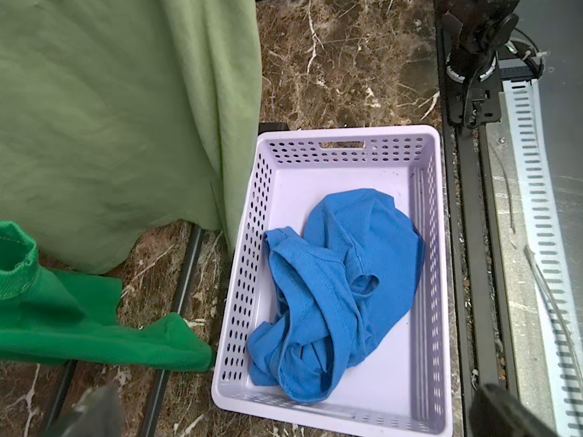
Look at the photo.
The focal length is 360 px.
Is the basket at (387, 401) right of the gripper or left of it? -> Right
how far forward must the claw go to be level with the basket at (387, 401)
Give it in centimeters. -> 22.0 centimeters
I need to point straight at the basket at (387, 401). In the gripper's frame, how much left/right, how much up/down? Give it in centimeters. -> Right 11.6 centimeters; down 31.3 centimeters
